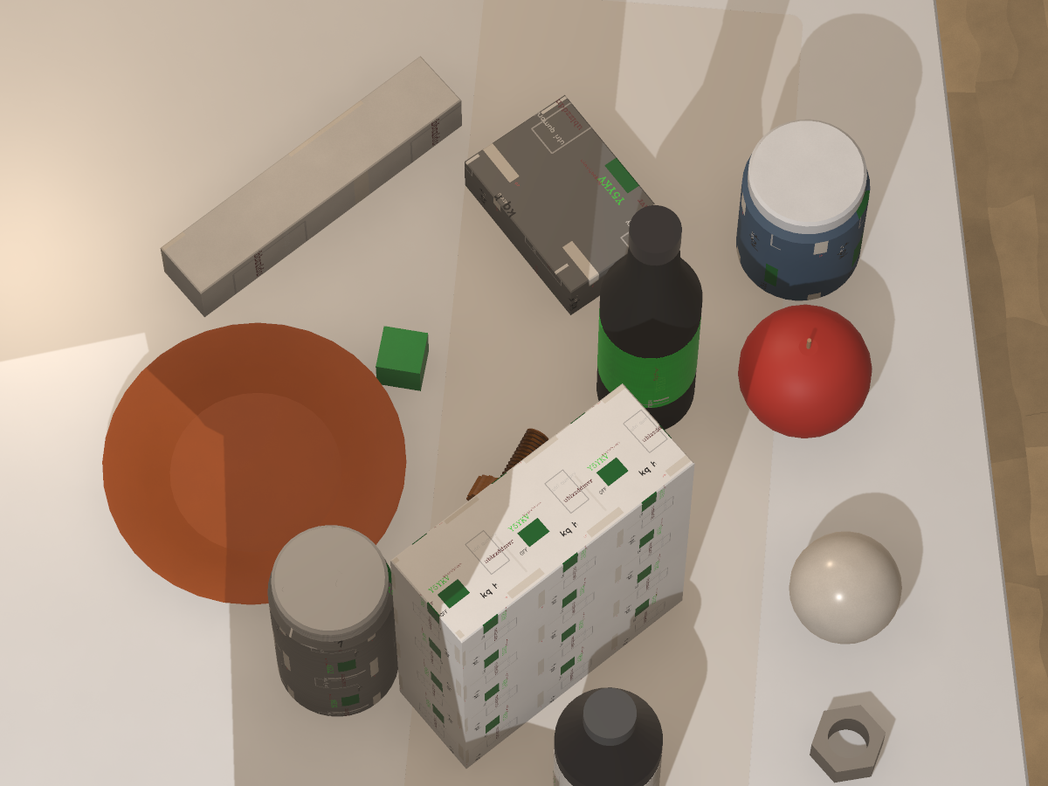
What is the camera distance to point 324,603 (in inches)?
104.56

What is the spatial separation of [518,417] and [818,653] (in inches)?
9.26

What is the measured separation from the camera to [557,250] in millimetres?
2858

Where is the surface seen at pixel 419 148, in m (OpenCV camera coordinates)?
(-0.065, -0.152, 2.910)

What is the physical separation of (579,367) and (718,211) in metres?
0.136

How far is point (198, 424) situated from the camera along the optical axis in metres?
2.848

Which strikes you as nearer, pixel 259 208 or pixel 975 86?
pixel 259 208

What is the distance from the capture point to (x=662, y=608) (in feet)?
9.152

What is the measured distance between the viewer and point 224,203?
2.868 meters

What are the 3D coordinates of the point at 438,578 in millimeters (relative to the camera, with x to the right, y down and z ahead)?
(-47, 102, 2577)

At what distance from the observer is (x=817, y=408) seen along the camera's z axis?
279.2 cm

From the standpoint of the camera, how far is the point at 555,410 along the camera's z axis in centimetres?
285.5

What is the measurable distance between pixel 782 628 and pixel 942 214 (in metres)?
0.292

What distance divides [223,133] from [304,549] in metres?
0.367

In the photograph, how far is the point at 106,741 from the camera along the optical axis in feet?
9.098

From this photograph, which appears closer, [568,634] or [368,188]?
[568,634]

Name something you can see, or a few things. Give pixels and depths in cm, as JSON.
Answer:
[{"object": "box", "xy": [542, 575], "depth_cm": 257.7}, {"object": "plate", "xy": [249, 455], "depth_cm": 284.0}]

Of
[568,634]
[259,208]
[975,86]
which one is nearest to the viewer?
[568,634]
